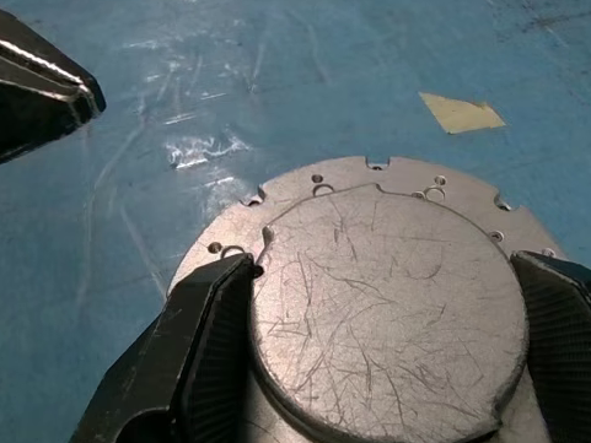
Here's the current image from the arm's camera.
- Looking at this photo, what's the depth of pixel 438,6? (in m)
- 0.245 metres.
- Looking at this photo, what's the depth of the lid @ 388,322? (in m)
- 0.089 metres.
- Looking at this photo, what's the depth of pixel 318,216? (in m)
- 0.107 metres.
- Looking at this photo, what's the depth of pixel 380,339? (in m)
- 0.086 metres.
